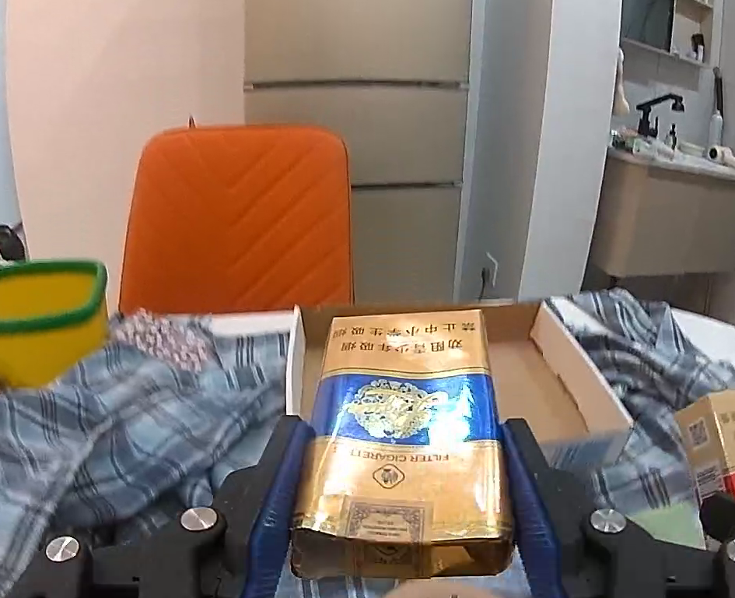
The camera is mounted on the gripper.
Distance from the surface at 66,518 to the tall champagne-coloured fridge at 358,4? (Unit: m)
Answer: 1.05
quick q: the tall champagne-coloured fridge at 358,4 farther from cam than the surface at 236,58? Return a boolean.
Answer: False
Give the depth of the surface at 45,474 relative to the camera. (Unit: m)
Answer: 0.17
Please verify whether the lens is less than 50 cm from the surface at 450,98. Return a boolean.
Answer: False
